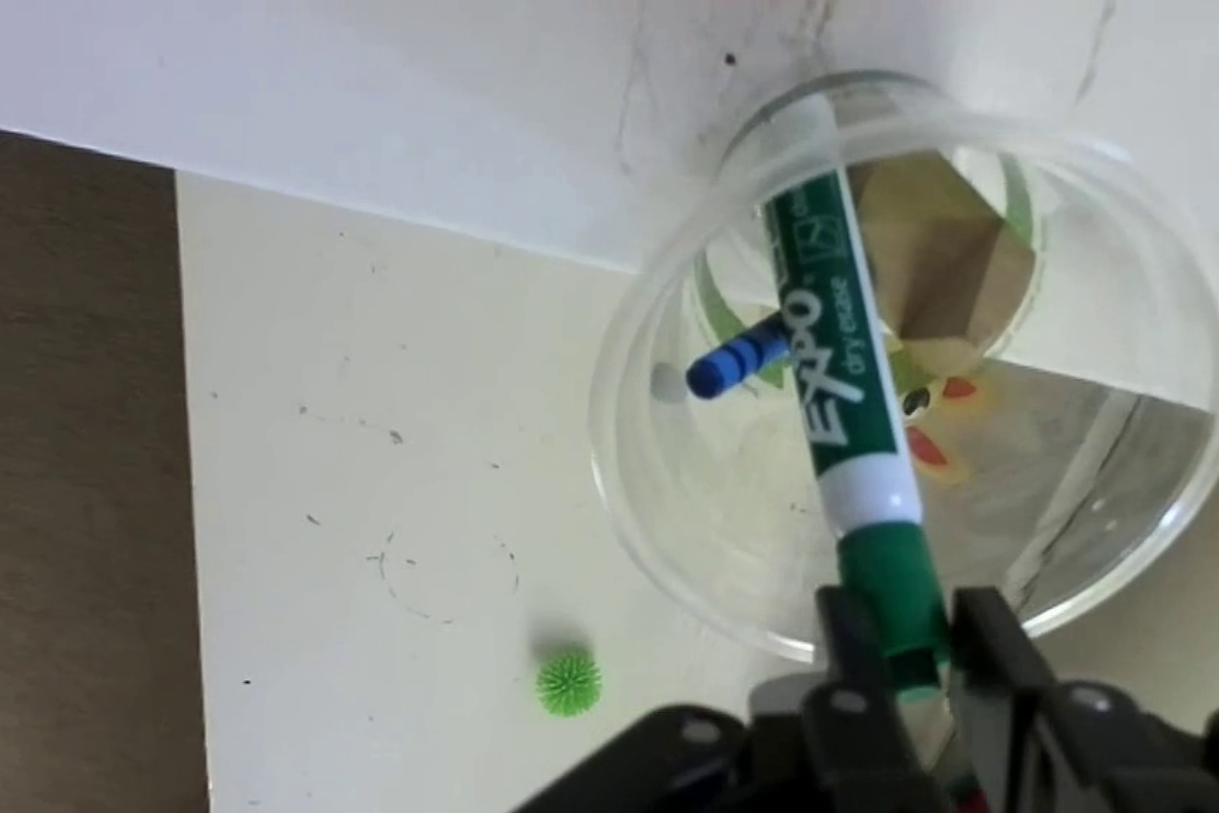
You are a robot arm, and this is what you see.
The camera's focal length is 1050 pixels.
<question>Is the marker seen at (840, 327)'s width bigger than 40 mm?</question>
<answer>no</answer>
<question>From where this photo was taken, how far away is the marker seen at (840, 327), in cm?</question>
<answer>18.9 cm</answer>
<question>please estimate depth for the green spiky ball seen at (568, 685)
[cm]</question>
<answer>61.7 cm</answer>
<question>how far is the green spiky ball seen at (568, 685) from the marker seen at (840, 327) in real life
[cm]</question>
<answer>46.3 cm</answer>
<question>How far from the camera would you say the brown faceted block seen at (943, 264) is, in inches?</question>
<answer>8.2 in</answer>
